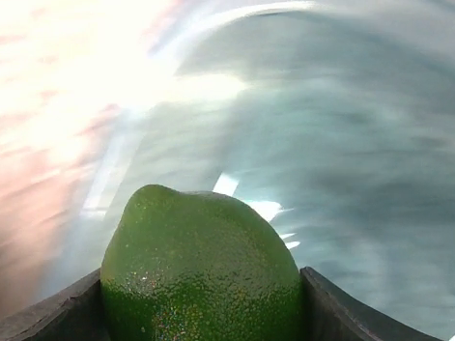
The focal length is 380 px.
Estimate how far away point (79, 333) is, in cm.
10.6
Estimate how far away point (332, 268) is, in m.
0.230
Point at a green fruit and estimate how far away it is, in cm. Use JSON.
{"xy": [201, 284], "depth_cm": 10.2}
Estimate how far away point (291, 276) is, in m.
0.118
